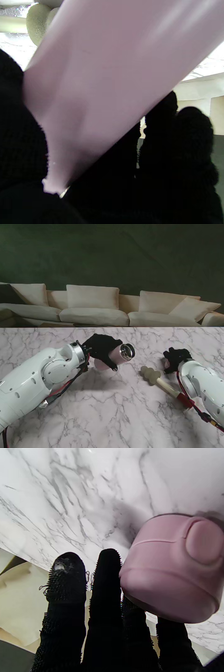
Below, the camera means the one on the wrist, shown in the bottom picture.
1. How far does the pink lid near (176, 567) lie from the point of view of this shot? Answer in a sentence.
The distance between the lens and the pink lid near (176, 567) is 7.5 cm.
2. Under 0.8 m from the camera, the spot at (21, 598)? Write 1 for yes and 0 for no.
1
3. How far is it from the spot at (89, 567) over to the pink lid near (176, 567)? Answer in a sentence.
Between the spot at (89, 567) and the pink lid near (176, 567), the distance is 17.9 cm.
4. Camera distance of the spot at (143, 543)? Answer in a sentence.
The distance from the camera to the spot at (143, 543) is 9.1 cm.
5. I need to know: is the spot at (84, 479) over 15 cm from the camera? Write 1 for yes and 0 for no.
0
